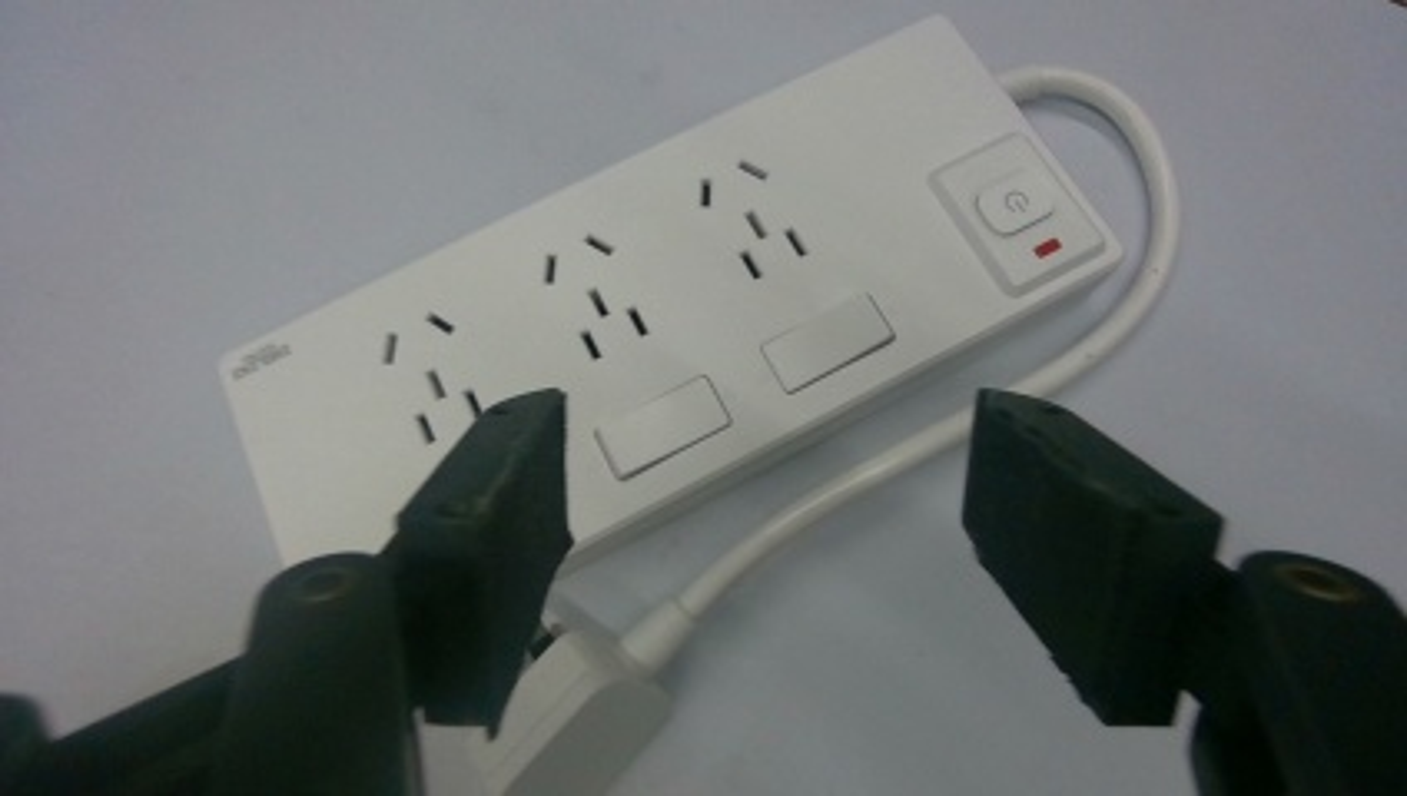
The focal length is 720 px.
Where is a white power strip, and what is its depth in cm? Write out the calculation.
Pixel: (665, 313)
Edge pixels: (270, 517), (1040, 143)
Span in the image = sqrt((1040 - 270)^2 + (517 - 143)^2) = 856 px
True span: about 21.0 cm
Distance from the camera = focal length * true span / span in the image = 720 * 21.0 / 856 = 17.7 cm
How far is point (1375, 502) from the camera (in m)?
0.18
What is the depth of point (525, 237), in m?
0.19
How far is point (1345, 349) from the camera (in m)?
0.19
